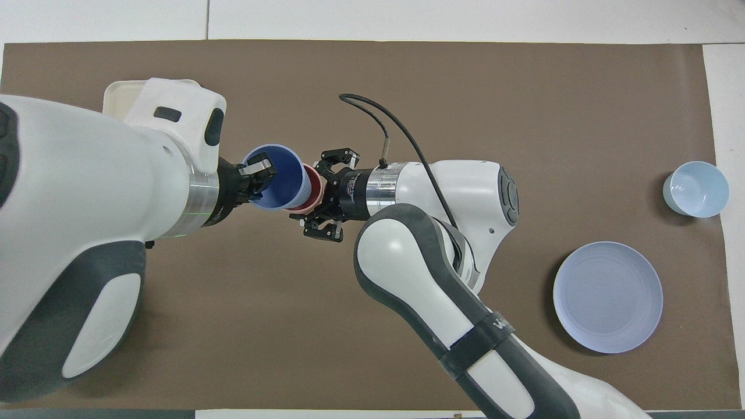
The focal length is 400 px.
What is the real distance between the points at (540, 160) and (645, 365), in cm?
47.2
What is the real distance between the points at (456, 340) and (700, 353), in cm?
79.8
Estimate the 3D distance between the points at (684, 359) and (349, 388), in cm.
68.9
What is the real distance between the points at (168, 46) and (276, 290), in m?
0.597
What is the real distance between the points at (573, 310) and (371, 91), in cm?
63.4
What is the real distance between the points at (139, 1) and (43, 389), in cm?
97.0
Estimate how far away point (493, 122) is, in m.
0.882
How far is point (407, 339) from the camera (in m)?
0.829
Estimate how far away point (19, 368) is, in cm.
21.2
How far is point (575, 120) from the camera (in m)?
0.882
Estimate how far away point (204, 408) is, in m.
0.811
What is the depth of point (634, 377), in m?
0.817
